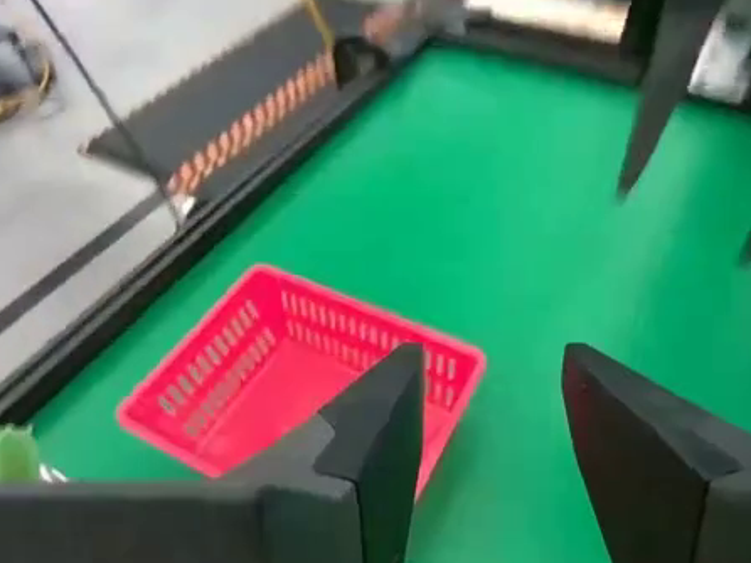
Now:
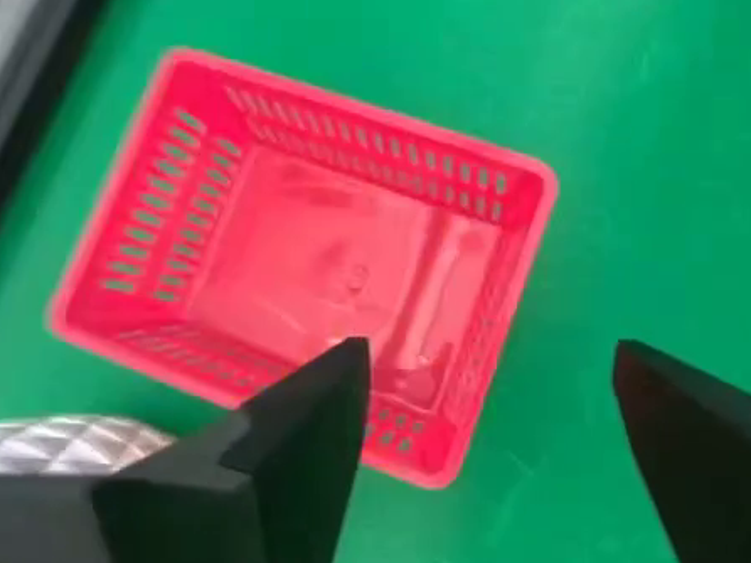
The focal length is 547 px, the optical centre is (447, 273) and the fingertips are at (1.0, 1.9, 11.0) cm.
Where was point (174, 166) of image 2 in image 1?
[232, 334]
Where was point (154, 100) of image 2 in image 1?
[237, 288]
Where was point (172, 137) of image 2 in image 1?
[238, 315]
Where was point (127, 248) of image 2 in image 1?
[182, 380]
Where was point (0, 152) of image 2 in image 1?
[125, 304]
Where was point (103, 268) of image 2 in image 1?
[163, 388]
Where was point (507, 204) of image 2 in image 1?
[456, 388]
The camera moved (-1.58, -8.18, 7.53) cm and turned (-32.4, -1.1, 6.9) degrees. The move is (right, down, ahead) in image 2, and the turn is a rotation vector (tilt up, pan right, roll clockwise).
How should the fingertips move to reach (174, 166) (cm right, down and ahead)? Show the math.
Match in image 1: (232, 334)
Lens distortion: small
Without the rotation = (232, 334) rotated by (32.4, 1.1, -6.9) degrees = (215, 36)
Shift in y = 36 - 166 = -130 px
Pixels from centre = 36 - 273 = -237 px
Depth = (focal length * move down - pixels from centre * move ahead) / shift = (547 * (-8.18) - (-237) * 7.53) / (-130) = (-4474.46 - (-1784.61)) / (-130) = -2689.85 / (-130) = 20.7 cm
Right of the camera = (x - centre x) * depth / focal length = (174 - 447) * 20.7 / 547 = -10.3 cm
Down from the camera = (y - centre y) * depth / focal length = (166 - 273) * 20.7 / 547 = -4.0 cm
Offset = (right, down, depth) - fingertips = (-10.3, -4.0, 20.7) - (1.0, 1.9, 11.0) = (-11.3, -5.9, 9.7) cm
If I closed now, would that point be between the fingertips? no
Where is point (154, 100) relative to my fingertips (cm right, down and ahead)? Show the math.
Match in image 1: (237, 288)
Lens distortion: small
Without the rotation = (237, 288) rotated by (32.4, 1.1, -6.9) degrees = (202, -20)
Shift in y = -20 - 100 = -120 px
Pixels from centre = -20 - 273 = -293 px
Depth = (focal length * move down - pixels from centre * move ahead) / shift = (547 * (-8.18) - (-293) * 7.53) / (-120) = (-4474.46 - (-2206.29)) / (-120) = -2268.17 / (-120) = 18.9 cm
Right of the camera = (x - centre x) * depth / focal length = (154 - 447) * 18.9 / 547 = -10.1 cm
Down from the camera = (y - centre y) * depth / focal length = (100 - 273) * 18.9 / 547 = -6.0 cm
Offset = (right, down, depth) - fingertips = (-10.1, -6.0, 18.9) - (1.0, 1.9, 11.0) = (-11.1, -7.9, 7.9) cm
If I closed now, would that point be between the fingertips? no
